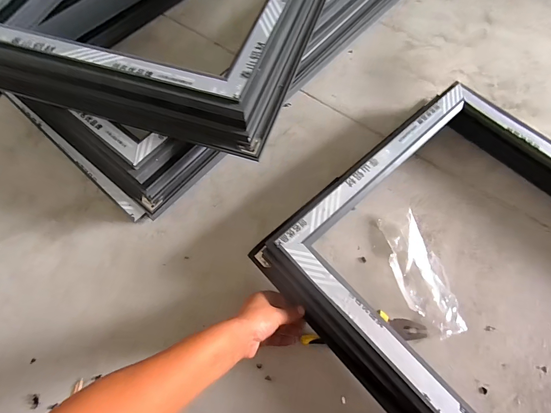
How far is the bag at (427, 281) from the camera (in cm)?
52.2
